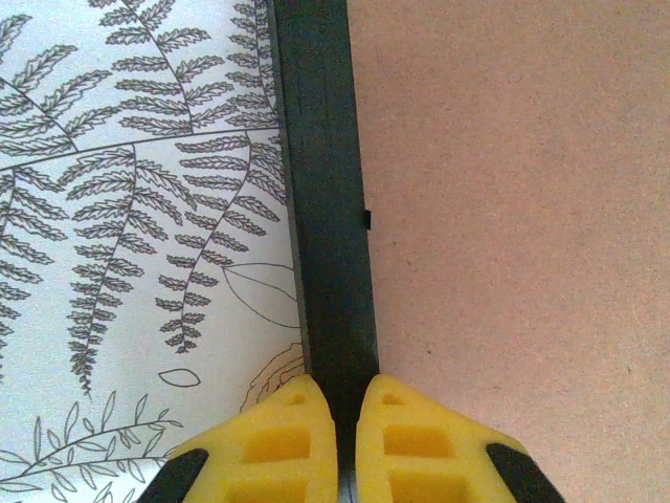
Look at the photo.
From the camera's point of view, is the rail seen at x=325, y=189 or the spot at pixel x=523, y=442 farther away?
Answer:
spot at pixel x=523, y=442
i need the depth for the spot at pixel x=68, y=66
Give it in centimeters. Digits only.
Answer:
9
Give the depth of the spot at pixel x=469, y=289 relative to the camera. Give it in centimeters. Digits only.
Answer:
11
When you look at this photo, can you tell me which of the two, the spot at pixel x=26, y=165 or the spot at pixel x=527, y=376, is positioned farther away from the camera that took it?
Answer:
spot at pixel x=527, y=376
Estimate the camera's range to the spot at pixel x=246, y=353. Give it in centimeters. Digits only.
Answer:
10
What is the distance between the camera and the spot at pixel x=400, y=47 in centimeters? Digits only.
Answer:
10
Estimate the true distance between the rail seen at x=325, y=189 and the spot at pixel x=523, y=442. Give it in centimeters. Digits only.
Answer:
10
